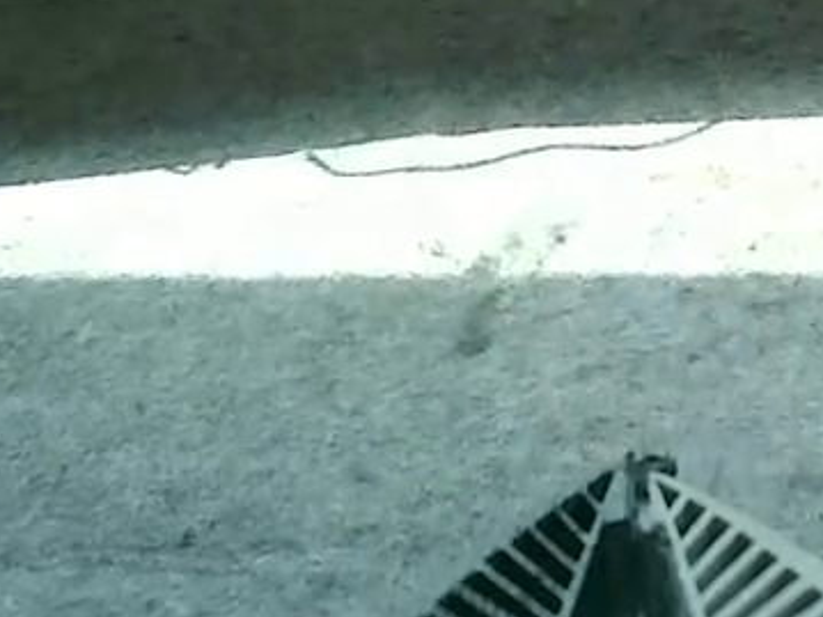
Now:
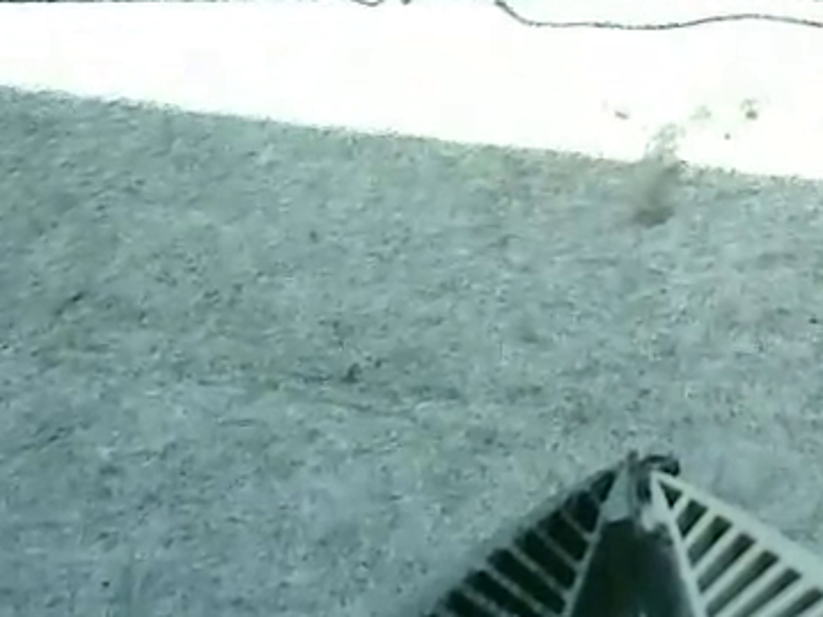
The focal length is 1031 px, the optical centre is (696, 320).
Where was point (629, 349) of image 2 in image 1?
[460, 476]
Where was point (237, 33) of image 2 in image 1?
[47, 214]
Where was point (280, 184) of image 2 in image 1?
[102, 360]
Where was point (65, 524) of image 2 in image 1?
out of view
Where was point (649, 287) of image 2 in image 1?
[475, 414]
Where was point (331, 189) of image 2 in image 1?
[154, 358]
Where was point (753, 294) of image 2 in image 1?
[573, 407]
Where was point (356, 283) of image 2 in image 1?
[185, 448]
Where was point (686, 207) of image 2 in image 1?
[504, 333]
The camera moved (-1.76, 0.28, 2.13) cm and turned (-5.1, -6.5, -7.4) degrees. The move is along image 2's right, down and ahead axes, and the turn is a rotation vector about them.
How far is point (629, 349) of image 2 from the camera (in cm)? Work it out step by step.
In image 1: (460, 476)
Lens distortion: small
Corrected for the turn = (460, 476) rotated by (5.1, 6.5, 7.4) degrees = (570, 358)
Shift in x = 570 - 629 = -59 px
Pixels from centre = 570 - 696 = -126 px
Depth = (focal length × move right - pixels from centre × move ahead) / shift = (1031 × (-1.76) - (-126) × 2.13) / (-59) = (-1814.56 - (-268.38)) / (-59) = -1546.18 / (-59) = 26.2 cm
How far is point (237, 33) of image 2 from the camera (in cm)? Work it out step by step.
In image 1: (47, 214)
Lens distortion: small
Corrected for the turn = (47, 214) rotated by (5.1, 6.5, 7.4) degrees = (214, 57)
Shift in y = 57 - 33 = 24 px
Pixels from centre = 57 - 320 = -263 px
Depth = (focal length × move down - pixels from centre × move ahead) / shift = (1031 × 0.28 - (-263) × 2.13) / 24 = (288.68 - (-560.19)) / 24 = 848.87 / 24 = 35.4 cm
